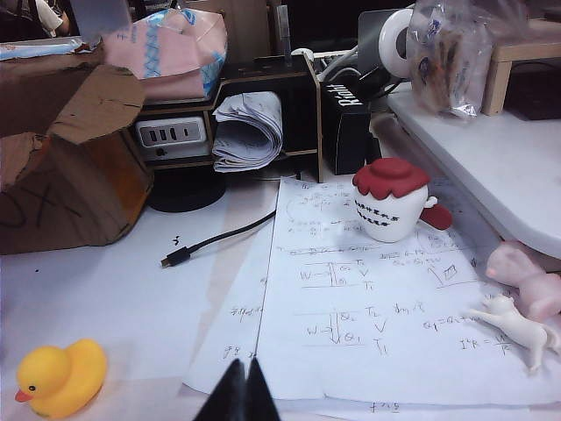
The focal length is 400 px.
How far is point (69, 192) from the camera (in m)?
0.36
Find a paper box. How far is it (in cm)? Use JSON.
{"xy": [76, 181], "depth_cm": 35.7}
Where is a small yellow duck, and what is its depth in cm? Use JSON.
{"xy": [59, 381], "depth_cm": 23.9}
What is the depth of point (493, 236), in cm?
37.9
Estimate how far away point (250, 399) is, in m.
0.08
